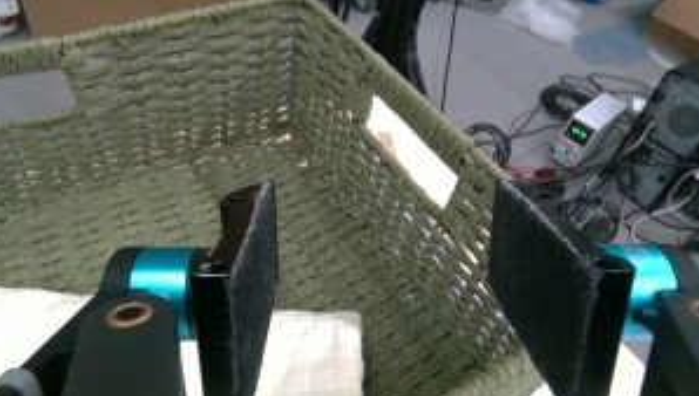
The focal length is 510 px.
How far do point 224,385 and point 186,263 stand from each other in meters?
0.019

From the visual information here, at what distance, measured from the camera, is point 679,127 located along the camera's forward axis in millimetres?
1272

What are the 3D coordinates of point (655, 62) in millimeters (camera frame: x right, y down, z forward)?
(1224, -545, 2075)

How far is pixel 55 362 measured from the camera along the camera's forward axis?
6.2 centimetres

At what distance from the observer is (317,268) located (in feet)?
1.029

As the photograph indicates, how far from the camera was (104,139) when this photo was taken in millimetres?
317

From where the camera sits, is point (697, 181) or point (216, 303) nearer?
point (216, 303)

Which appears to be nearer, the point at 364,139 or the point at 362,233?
the point at 364,139

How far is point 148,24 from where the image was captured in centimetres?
28.0

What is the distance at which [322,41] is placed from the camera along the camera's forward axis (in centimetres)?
31.5

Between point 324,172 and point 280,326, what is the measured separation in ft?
0.470

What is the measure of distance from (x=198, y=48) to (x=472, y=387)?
24.8 centimetres

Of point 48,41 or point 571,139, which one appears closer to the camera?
point 48,41

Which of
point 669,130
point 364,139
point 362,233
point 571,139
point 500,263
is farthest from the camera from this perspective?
point 571,139

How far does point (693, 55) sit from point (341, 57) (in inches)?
91.29

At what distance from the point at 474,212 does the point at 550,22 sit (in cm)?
218.7

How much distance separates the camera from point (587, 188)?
139.3cm

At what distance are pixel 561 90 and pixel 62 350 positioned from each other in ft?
6.364

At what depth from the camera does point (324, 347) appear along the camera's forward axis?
246 mm

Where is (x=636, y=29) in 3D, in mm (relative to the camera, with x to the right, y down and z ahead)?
(1255, -739, 2266)

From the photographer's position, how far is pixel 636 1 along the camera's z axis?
2477mm

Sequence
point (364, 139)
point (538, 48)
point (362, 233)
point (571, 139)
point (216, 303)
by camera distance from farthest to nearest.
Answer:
1. point (538, 48)
2. point (571, 139)
3. point (362, 233)
4. point (364, 139)
5. point (216, 303)

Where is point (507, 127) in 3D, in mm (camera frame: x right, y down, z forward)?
(501, -223, 1637)
